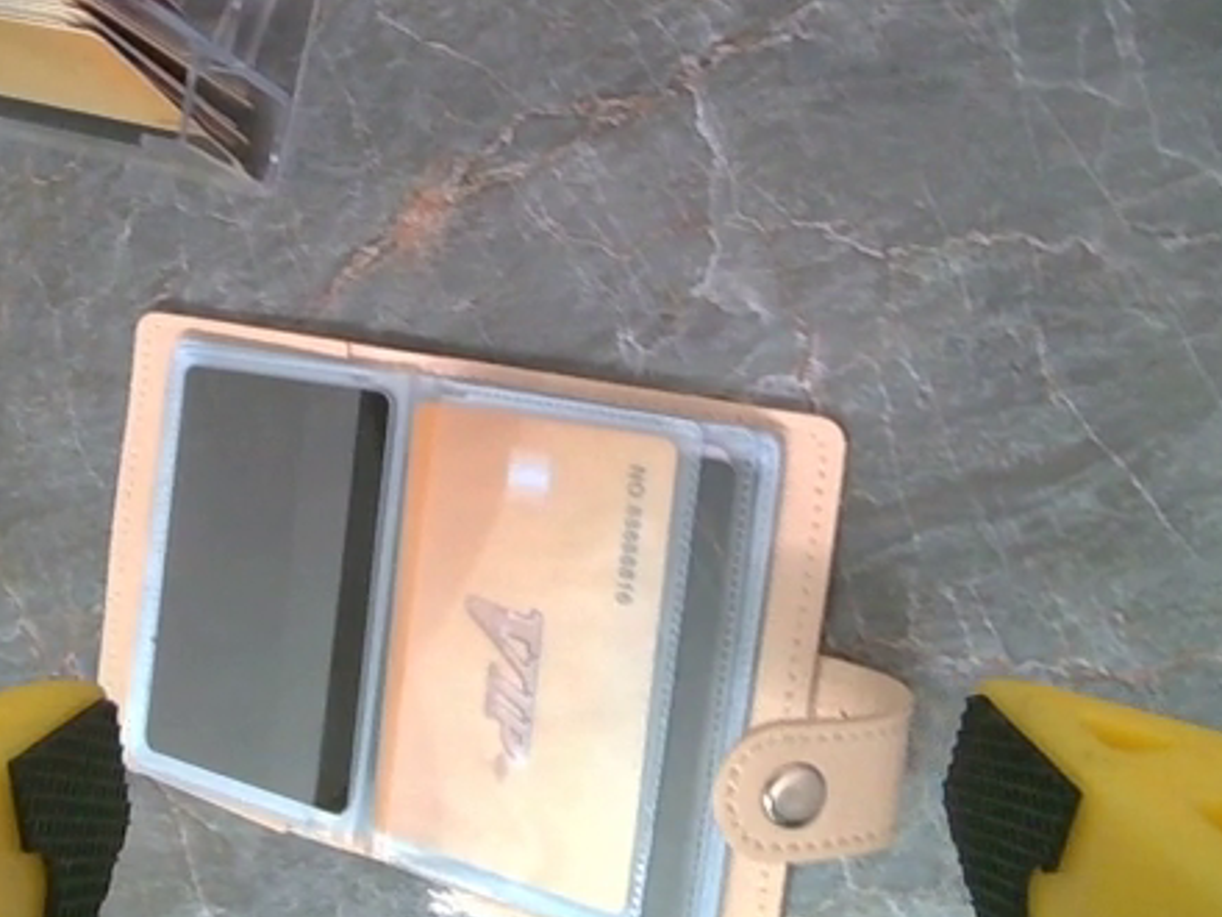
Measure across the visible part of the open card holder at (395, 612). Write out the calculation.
True size: about 10.3 cm
Edge pixels: (463, 896), (548, 372)
Size in the image = sqrt((548 - 463)^2 + (896 - 372)^2) = 531 px
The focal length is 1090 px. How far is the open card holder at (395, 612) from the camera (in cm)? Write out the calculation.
Depth = focal length * true size / size in the image = 1090 * 10.3 / 531 = 21.1 cm
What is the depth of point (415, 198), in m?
0.227
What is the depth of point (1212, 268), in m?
0.168
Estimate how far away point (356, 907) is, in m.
0.227
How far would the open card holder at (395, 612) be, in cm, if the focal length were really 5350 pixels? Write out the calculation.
Depth = focal length * true size / size in the image = 5350 * 10.3 / 531 = 103.8 cm
